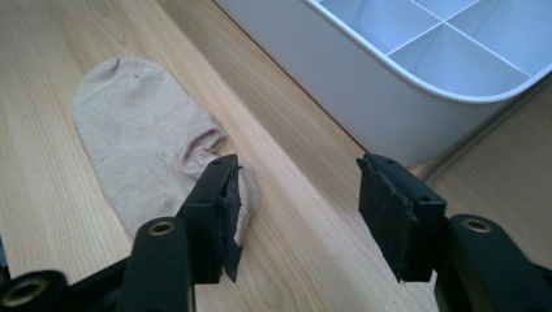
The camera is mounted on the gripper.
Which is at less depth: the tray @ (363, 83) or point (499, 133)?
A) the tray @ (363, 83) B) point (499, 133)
A

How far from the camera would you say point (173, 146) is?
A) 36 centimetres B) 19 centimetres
B

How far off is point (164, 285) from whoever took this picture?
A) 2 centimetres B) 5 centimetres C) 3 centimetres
B

